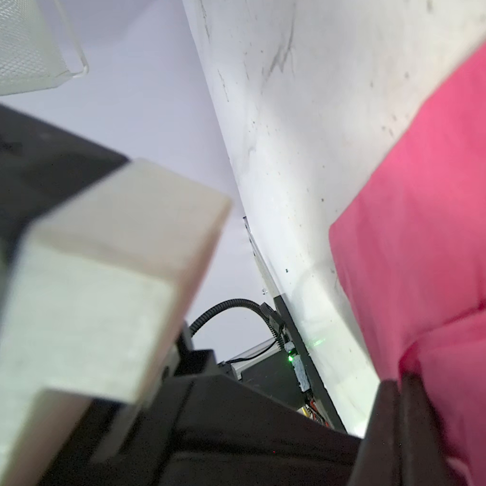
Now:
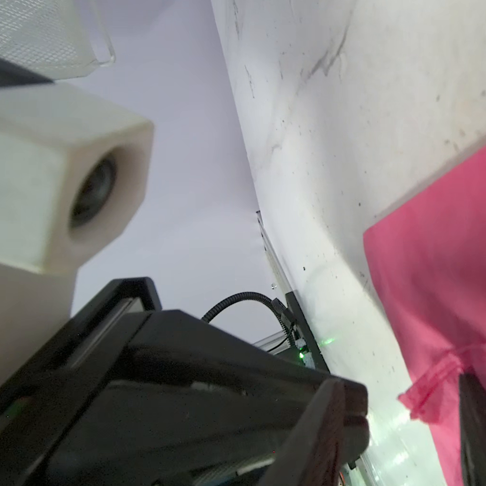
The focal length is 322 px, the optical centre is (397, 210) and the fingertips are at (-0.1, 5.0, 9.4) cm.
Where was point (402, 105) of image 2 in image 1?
[344, 95]
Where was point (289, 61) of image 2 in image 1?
[251, 61]
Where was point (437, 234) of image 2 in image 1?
[384, 223]
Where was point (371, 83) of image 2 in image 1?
[318, 76]
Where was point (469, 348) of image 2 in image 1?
[418, 338]
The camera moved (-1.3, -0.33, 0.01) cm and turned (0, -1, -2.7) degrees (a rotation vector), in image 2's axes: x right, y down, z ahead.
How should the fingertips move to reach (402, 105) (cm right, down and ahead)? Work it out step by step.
In image 1: (344, 95)
Lens distortion: small
Corrected for the turn = (344, 95) rotated by (0, 1, 2.7) degrees = (355, 93)
Parallax in x = 355 − 402 = -47 px
Pixels from centre = 355 − 397 = -42 px
Depth = (focal length × move right − pixels from centre × move ahead) ÷ parallax = (322 × (-1.3) − (-42) × 0.01) ÷ (-47) = (-418.6 − (-0.42)) ÷ (-47) = -418.18 ÷ (-47) = 8.9 cm
Right of the camera ≈ 0.1 cm
Down from the camera ≈ -2.7 cm
From the fingertips = (right, down, depth) − fingertips = (0.1, -2.7, 8.9) − (-0.1, 5.0, 9.4) = (0.2, -7.7, -0.5) cm
Would closing now pinch that exact spot? no
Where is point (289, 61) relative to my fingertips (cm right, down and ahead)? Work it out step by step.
In image 1: (251, 61)
Lens distortion: small
Corrected for the turn = (251, 61) rotated by (0, 1, 2.7) degrees = (265, 56)
Parallax in x = 265 − 289 = -24 px
Pixels from centre = 265 − 397 = -132 px
Depth = (focal length × move right − pixels from centre × move ahead) ÷ parallax = (322 × (-1.3) − (-132) × 0.01) ÷ (-24) = (-418.6 − (-1.32)) ÷ (-24) = -417.28 ÷ (-24) = 17.4 cm
Right of the camera ≈ -5.9 cm
Down from the camera ≈ -7.5 cm
From the fingertips = (right, down, depth) − fingertips = (-5.9, -7.5, 17.4) − (-0.1, 5.0, 9.4) = (-5.8, -12.5, 8.0) cm
Would closing now pinch that exact spot? no
